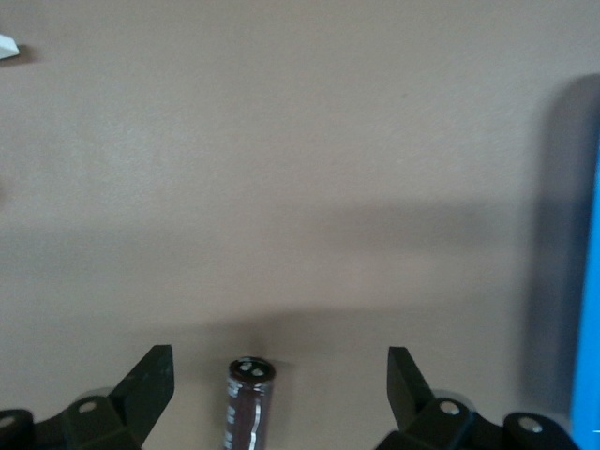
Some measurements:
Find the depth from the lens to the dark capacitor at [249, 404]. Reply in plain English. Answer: 21.1 cm or so.
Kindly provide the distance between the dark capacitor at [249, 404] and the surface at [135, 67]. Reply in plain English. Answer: The distance is about 20.9 cm.
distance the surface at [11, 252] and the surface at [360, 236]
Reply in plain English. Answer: I get 21.8 cm.
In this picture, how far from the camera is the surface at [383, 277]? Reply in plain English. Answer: Approximately 23.2 cm.
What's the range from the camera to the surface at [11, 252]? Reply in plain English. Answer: About 22.5 cm.
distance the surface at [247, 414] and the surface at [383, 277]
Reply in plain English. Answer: ~11.6 cm
